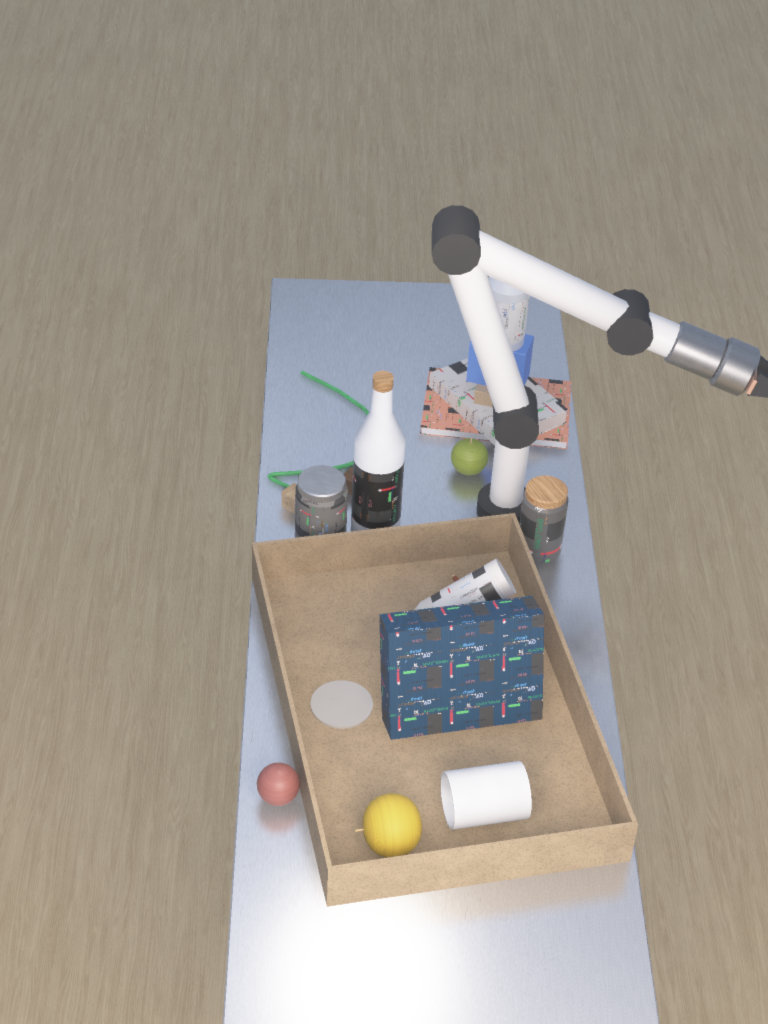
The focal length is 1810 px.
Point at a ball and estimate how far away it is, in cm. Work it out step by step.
Pixel: (278, 784)
Endpoints: (263, 799), (292, 769)
Size in pixels = sqrt((292 - 263)**2 + (799 - 769)**2) = 42 px
Real size ~ 5.4 cm
Depth = focal length * real size / size in pixels = 1810 * 5.4 / 42 = 232.7 cm
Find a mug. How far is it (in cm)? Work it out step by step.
Pixel: (485, 795)
Endpoints: (481, 766), (490, 823)
Size in pixels = sqrt((490 - 481)**2 + (823 - 766)**2) = 58 px
Real size ~ 7.3 cm
Depth = focal length * real size / size in pixels = 1810 * 7.3 / 58 = 227.8 cm
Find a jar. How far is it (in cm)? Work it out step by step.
Pixel: (320, 502)
Endpoints: (321, 465), (321, 534)
Size in pixels = 534 - 465 = 69 px
Real size ~ 10.3 cm
Depth = focal length * real size / size in pixels = 1810 * 10.3 / 69 = 270.2 cm
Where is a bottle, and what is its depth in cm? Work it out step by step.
Pixel: (378, 462)
Endpoints: (354, 450), (404, 452)
Size in pixels = sqrt((404 - 354)**2 + (452 - 450)**2) = 50 px
Real size ~ 7.4 cm
Depth = focal length * real size / size in pixels = 1810 * 7.4 / 50 = 267.9 cm
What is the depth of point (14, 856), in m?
3.474
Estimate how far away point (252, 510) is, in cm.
424.3
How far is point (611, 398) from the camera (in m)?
4.620
